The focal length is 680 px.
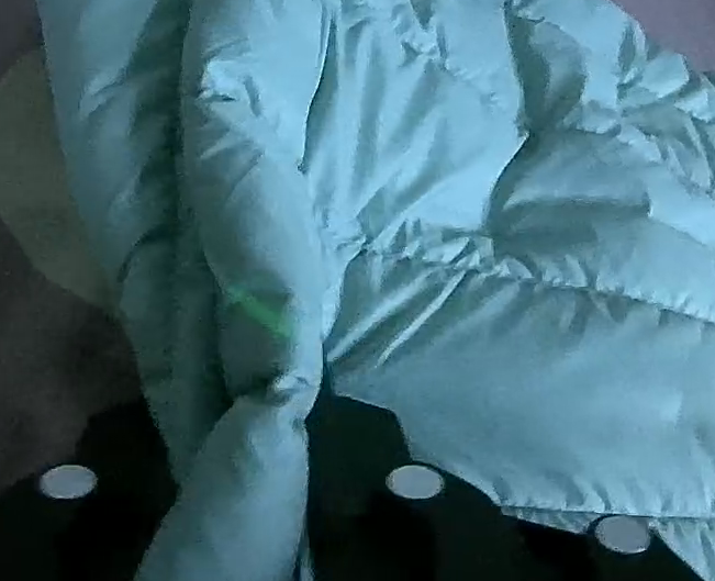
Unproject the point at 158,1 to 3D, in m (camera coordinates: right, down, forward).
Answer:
(-0.042, -0.062, 0.132)

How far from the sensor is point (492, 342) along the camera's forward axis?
14.7cm

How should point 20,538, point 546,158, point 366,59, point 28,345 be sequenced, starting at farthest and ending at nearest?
point 546,158 → point 366,59 → point 28,345 → point 20,538

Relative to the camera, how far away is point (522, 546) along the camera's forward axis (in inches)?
3.05

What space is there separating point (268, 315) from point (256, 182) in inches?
0.88

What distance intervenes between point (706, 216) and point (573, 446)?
10.1 centimetres

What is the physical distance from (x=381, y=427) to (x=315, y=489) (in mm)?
15

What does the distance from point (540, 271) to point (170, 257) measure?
0.088 meters

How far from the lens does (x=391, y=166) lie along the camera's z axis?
148 millimetres

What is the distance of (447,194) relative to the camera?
0.155 meters

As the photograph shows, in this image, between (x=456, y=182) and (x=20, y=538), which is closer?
(x=20, y=538)

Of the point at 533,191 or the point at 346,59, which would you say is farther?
the point at 533,191

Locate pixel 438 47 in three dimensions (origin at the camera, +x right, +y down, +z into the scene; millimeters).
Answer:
(23, -62, 169)

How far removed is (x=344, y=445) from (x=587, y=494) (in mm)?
87

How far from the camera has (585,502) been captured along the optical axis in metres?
0.148

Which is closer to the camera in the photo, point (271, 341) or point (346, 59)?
point (271, 341)

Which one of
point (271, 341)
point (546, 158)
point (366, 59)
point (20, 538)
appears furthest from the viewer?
point (546, 158)

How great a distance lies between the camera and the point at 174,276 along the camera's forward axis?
0.111 meters

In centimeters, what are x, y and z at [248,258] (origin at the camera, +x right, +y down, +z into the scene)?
(-1.6, -0.5, 9.7)

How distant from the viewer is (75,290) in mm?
137

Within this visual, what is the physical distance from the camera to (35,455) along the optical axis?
0.120 m

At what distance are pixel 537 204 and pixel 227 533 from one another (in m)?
0.121

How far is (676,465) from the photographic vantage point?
0.536 feet
